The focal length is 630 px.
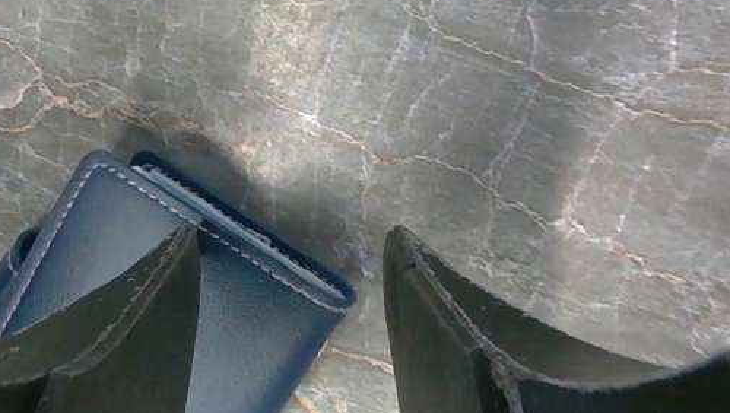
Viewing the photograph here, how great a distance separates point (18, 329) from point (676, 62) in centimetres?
17.2

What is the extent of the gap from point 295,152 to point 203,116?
0.028 m

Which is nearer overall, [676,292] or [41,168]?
[676,292]

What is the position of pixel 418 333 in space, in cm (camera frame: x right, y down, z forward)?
(0.8, 2.1, 10.7)

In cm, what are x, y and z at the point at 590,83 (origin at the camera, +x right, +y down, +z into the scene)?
(5.2, -2.9, 15.3)

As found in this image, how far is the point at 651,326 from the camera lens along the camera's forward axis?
6.34 inches

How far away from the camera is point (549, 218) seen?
0.160 meters

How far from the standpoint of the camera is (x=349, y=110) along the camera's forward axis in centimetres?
16.4

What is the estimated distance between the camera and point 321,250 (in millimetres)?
172

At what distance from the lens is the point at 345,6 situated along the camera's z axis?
159 millimetres

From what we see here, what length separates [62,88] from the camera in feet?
0.581

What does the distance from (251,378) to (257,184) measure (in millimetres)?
51

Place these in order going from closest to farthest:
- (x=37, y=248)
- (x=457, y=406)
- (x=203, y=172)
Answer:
(x=457, y=406) < (x=37, y=248) < (x=203, y=172)

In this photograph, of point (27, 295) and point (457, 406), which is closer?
point (457, 406)

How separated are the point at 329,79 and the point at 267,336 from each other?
0.067 m

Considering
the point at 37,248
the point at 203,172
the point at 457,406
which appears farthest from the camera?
the point at 203,172

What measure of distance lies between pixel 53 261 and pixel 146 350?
0.248 ft

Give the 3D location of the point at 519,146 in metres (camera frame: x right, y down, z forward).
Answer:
(0.037, -0.015, 0.158)

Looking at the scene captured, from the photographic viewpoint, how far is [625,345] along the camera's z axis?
0.163m

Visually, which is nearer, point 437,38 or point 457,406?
point 457,406

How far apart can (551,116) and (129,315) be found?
109 mm

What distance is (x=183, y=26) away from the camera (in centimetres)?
16.7

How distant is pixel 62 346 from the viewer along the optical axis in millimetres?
77
